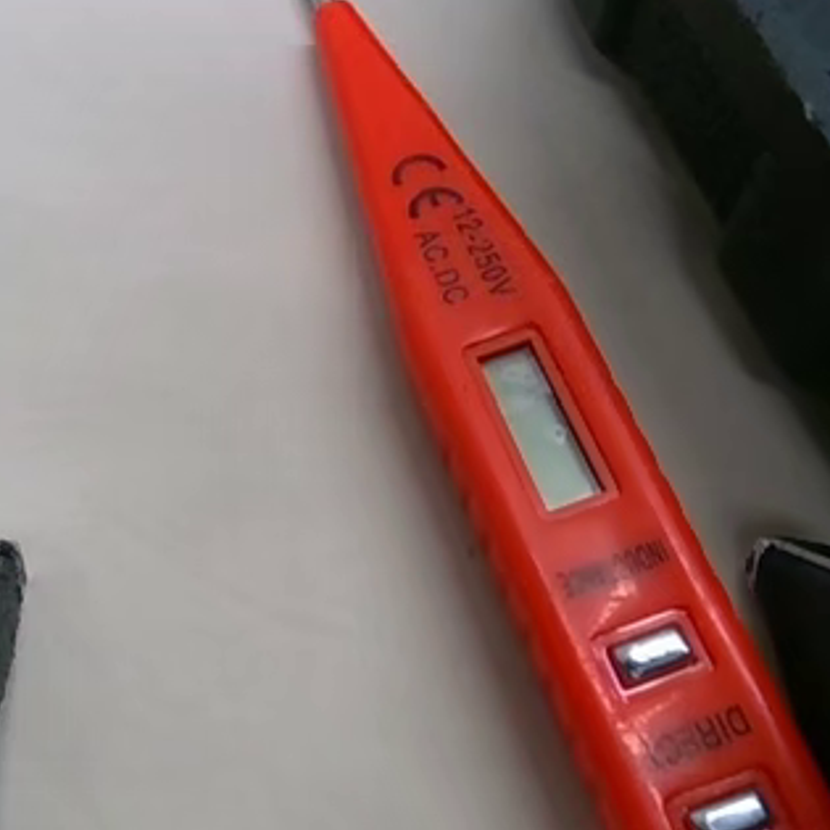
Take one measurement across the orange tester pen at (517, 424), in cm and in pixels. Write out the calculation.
Physical span ≈ 1.7 cm
Opposite edges: (447, 460), (609, 378)
Span in the image = sqrt((609 - 447)^2 + (460 - 378)^2) = 182 px
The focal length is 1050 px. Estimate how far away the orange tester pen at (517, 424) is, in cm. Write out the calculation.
Distance from the camera = focal length * physical span / span in the image = 1050 * 1.7 / 182 = 9.8 cm
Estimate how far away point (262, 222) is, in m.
0.12
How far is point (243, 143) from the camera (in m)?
0.12
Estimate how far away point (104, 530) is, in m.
0.11
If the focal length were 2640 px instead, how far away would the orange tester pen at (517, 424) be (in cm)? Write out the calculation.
Distance from the camera = focal length * physical span / span in the image = 2640 * 1.7 / 182 = 24.7 cm
